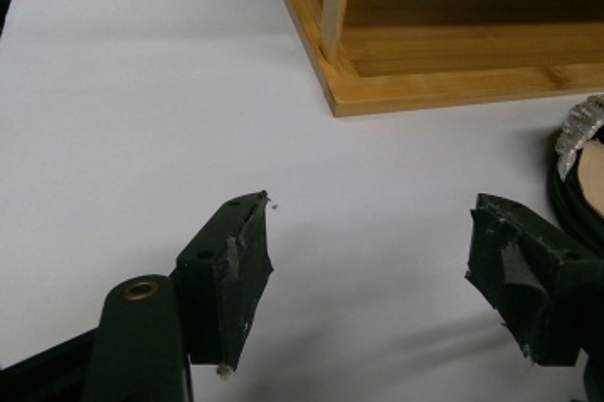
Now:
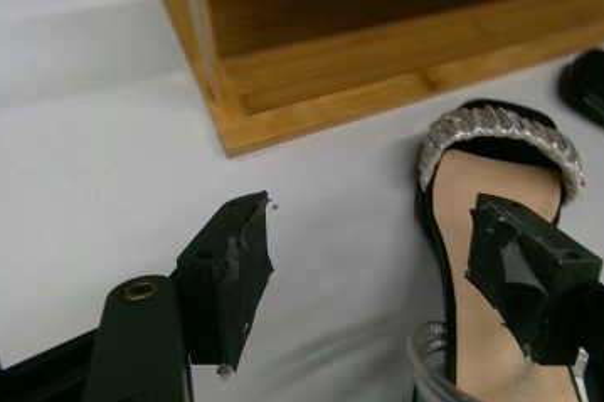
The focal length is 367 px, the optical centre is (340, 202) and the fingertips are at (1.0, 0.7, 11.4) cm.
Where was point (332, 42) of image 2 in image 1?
[446, 30]
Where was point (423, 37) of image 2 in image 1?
[542, 39]
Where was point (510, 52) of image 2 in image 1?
out of view
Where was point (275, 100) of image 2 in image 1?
[387, 70]
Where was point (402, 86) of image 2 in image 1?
[527, 77]
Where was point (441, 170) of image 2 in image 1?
[585, 160]
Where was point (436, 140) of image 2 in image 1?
[588, 118]
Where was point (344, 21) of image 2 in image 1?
[457, 15]
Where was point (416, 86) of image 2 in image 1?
[541, 79]
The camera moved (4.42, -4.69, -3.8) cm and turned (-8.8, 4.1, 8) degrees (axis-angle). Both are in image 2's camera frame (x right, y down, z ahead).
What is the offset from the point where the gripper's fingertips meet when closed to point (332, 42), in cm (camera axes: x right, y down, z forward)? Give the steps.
Match in image 1: (446, 30)
Lens distortion: small
Corrected for the turn = (446, 30) rotated by (8.8, -4.1, -8) degrees = (396, -54)
Parallax in y = -54 - 42 = -96 px
Pixels from centre = -54 - 202 = -256 px
Depth = (focal length × move down - pixels from centre × move ahead) / parallax = (367 × (-4.69) - (-256) × (-3.8)) / (-96) = (-1721.23 - 972.8) / (-96) = -2694.03 / (-96) = 28.1 cm
Right of the camera = (x - centre x) × depth / focal length = (332 - 340) × 28.1 / 367 = -0.6 cm
Down from the camera = (y - centre y) × depth / focal length = (42 - 202) × 28.1 / 367 = -12.3 cm
Offset = (right, down, depth) - fingertips = (-0.6, -12.3, 28.1) - (1.0, 0.7, 11.4) = (-1.6, -13.0, 16.7) cm
Between the fingers? no
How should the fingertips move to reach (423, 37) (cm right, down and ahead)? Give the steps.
Match in image 1: (542, 39)
Lens distortion: small
Corrected for the turn = (542, 39) rotated by (8.8, -4.1, -8) degrees = (496, -54)
Parallax in y = -54 - 37 = -91 px
Pixels from centre = -54 - 202 = -256 px
Depth = (focal length × move down - pixels from centre × move ahead) / parallax = (367 × (-4.69) - (-256) × (-3.8)) / (-91) = (-1721.23 - 972.8) / (-91) = -2694.03 / (-91) = 29.6 cm
Right of the camera = (x - centre x) × depth / focal length = (423 - 340) × 29.6 / 367 = 6.7 cm
Down from the camera = (y - centre y) × depth / focal length = (37 - 202) × 29.6 / 367 = -13.3 cm
Offset = (right, down, depth) - fingertips = (6.7, -13.3, 29.6) - (1.0, 0.7, 11.4) = (5.7, -14.0, 18.2) cm
Between the fingers? no
